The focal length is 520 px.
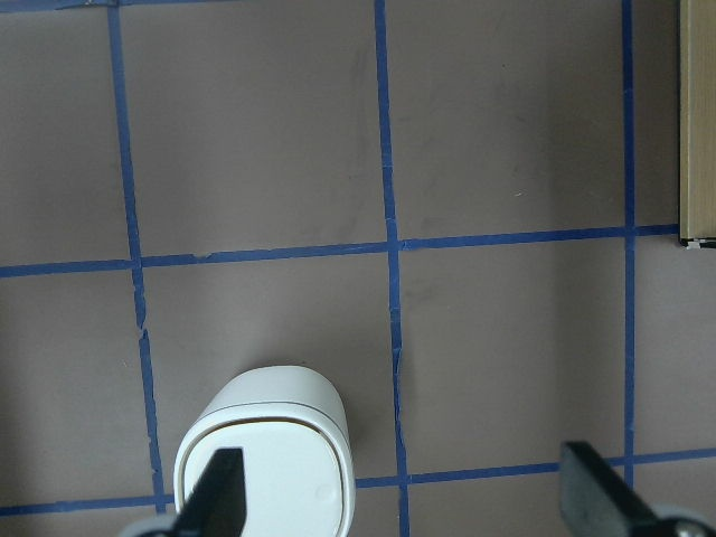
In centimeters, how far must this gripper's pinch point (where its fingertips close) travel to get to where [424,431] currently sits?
38.1

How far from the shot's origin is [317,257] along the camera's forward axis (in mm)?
495

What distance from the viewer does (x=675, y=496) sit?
21.39 inches

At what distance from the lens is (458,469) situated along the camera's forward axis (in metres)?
0.528

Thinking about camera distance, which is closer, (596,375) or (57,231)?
(57,231)

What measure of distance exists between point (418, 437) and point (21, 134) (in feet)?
1.544

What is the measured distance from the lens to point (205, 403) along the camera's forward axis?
0.506 m

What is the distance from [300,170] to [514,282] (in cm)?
23.3

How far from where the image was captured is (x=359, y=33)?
472 millimetres

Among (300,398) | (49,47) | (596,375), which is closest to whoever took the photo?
(300,398)

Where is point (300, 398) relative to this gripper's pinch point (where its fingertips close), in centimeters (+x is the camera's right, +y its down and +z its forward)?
(-6.1, 4.5, 24.7)

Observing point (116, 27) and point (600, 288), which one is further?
point (600, 288)

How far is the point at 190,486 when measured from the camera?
1.235 ft

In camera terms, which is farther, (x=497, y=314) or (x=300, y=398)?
(x=497, y=314)

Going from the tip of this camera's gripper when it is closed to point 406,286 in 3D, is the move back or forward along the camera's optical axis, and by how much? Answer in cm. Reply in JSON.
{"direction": "forward", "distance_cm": 34.3}

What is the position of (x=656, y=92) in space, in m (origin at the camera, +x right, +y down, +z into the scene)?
(0.279, -0.165, 0.492)

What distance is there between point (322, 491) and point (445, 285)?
0.726 feet

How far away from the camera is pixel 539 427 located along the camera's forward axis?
20.75 inches

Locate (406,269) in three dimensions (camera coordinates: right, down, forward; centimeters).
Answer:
(4.1, 0.4, 50.1)

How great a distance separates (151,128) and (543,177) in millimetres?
369

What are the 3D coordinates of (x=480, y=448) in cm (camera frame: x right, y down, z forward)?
(11.8, 18.7, 52.6)

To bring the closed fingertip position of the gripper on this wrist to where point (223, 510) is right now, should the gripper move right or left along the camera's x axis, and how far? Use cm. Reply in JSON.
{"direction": "left", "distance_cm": 4.4}

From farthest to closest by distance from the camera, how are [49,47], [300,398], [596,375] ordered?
1. [596,375]
2. [49,47]
3. [300,398]

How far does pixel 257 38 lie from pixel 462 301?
0.311m

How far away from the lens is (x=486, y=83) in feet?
1.586

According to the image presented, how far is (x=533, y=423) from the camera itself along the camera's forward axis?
1.726ft

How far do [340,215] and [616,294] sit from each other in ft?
0.937
